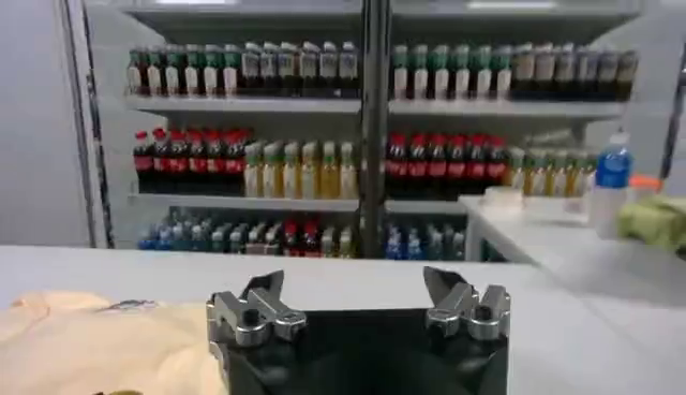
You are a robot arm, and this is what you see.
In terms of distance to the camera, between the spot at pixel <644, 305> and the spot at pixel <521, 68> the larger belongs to the spot at pixel <521, 68>.
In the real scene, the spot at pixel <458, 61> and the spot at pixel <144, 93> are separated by 1.18 m, point to point.
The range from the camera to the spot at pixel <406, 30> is 1.40 m.
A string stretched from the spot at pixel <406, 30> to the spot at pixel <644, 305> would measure 1.27 m.
